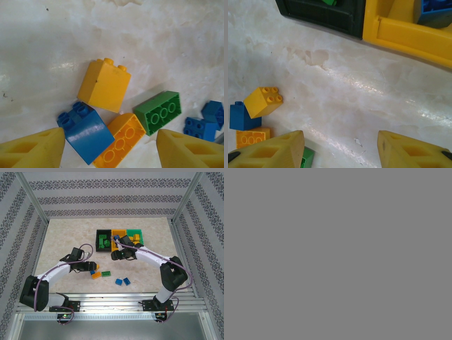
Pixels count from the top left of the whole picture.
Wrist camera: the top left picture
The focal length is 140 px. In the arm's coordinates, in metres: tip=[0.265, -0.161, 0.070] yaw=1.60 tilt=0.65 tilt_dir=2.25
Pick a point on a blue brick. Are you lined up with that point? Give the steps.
Blue brick: at (87, 135)
Where the gripper would land if lowered vertically: (95, 123)
Gap right in the picture ≈ -0.006 m
Gap up in the picture ≈ -0.009 m
Picture right, in the arm's axes = (cos(yaw), sin(yaw)) = (cos(1.60), sin(1.60)) = (-0.029, 1.000)
Picture up, in the arm's axes = (-sin(yaw), cos(yaw)) = (-1.000, -0.029)
Move = gap right × picture right + gap up × picture up = -0.006 × (-0.029, 1.000) + (-0.009) × (-1.000, -0.029) = (0.009, -0.006) m
Target = tip + move = (0.265, -0.161) + (0.009, -0.006) = (0.274, -0.167) m
Length of the move = √(0.009² + (-0.006)²) = 0.011 m
Lined up (within 0.02 m)? 0.011 < 0.02, so yes
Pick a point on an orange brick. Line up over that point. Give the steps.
Orange brick: at (122, 139)
Where the gripper would land if lowered vertically: (95, 123)
Gap right in the picture ≈ 0.037 m
Gap up in the picture ≈ -0.028 m
Picture right, in the arm's axes = (cos(yaw), sin(yaw)) = (cos(1.60), sin(1.60)) = (-0.029, 1.000)
Picture up, in the arm's axes = (-sin(yaw), cos(yaw)) = (-1.000, -0.029)
Move = gap right × picture right + gap up × picture up = 0.037 × (-0.029, 1.000) + (-0.028) × (-1.000, -0.029) = (0.027, 0.038) m
Target = tip + move = (0.265, -0.161) + (0.027, 0.038) = (0.292, -0.123) m
Length of the move = √(0.027² + 0.038²) = 0.047 m
Already lined up (within 0.02 m)? 0.047 ≥ 0.02, so no
